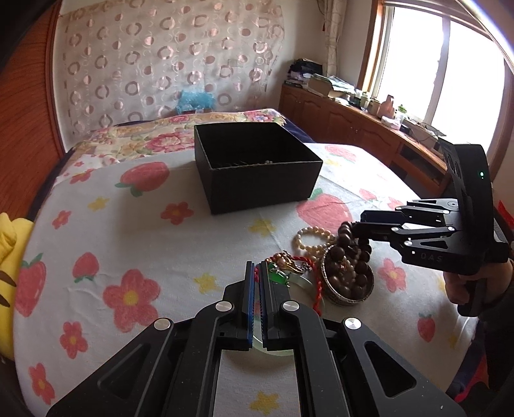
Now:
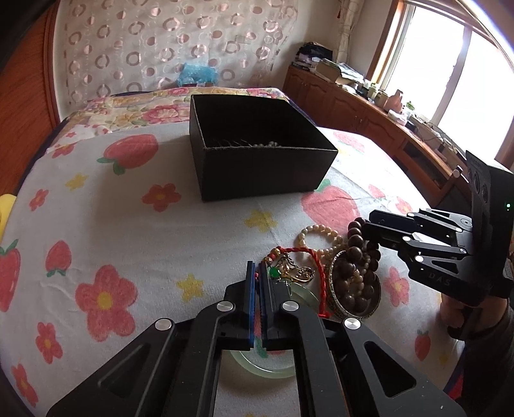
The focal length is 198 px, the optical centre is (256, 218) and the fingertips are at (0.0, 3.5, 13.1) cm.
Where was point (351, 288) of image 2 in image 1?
[345, 277]
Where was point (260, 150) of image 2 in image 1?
[257, 168]
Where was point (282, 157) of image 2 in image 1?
[276, 172]
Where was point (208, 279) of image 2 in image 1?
[220, 275]
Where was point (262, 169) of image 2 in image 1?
[260, 183]
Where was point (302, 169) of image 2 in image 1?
[294, 180]
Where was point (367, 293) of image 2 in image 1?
[361, 280]
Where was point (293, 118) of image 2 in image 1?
[285, 138]
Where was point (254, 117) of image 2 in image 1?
[251, 140]
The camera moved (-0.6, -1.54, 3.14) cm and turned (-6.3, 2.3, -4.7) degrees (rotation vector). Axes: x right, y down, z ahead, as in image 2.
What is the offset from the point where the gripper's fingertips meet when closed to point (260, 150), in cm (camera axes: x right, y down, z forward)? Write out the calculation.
Same point in image 1: (257, 168)
Lens distortion: small
With the camera's turn undone = (257, 168) rotated by (6.3, -2.3, 4.7) degrees = (254, 144)
Shift in x = 254 − 260 = -6 px, too small to triangulate
Depth ≈ 14.5 cm
Right of the camera = (x − centre x) × depth / focal length = (260 − 256) × 14.5 / 198 = 0.3 cm
Down from the camera = (y − centre y) × depth / focal length = (150 − 218) × 14.5 / 198 = -5.0 cm
Offset = (right, down, depth) − fingertips = (0.3, -5.0, 14.5) − (0.0, 3.5, 13.1) = (0.3, -8.5, 1.4) cm
Would the fingertips close on that exact spot? no
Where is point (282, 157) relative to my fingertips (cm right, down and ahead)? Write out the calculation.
Same point in image 1: (276, 172)
Lens distortion: small
With the camera's turn undone = (276, 172) rotated by (6.3, -2.3, 4.7) degrees = (273, 150)
Shift in x = 273 − 282 = -9 px, too small to triangulate
Depth ≈ 15.7 cm
Right of the camera ≈ 2.1 cm
Down from the camera ≈ -5.0 cm
Offset = (right, down, depth) − fingertips = (2.1, -5.0, 15.7) − (0.0, 3.5, 13.1) = (2.1, -8.5, 2.6) cm
Would the fingertips close on that exact spot? no
